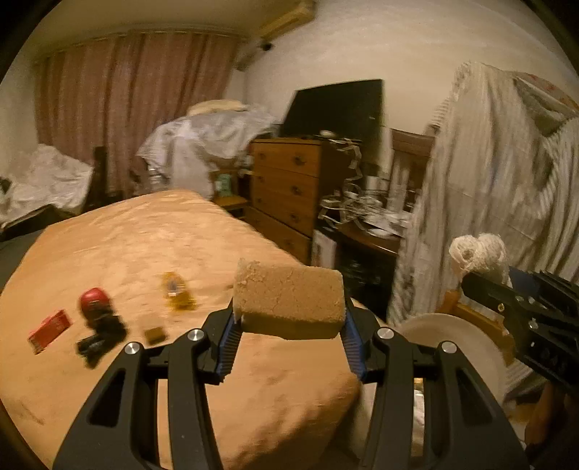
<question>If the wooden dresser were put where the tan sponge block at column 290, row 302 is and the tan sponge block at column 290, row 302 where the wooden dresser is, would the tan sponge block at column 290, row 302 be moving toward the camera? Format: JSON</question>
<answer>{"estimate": "no"}</answer>
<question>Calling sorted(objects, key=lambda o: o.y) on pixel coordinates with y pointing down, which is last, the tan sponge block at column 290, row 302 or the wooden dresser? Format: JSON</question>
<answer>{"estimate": "the tan sponge block"}</answer>
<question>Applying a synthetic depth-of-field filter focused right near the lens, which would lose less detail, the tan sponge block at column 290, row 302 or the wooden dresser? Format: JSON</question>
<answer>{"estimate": "the tan sponge block"}</answer>
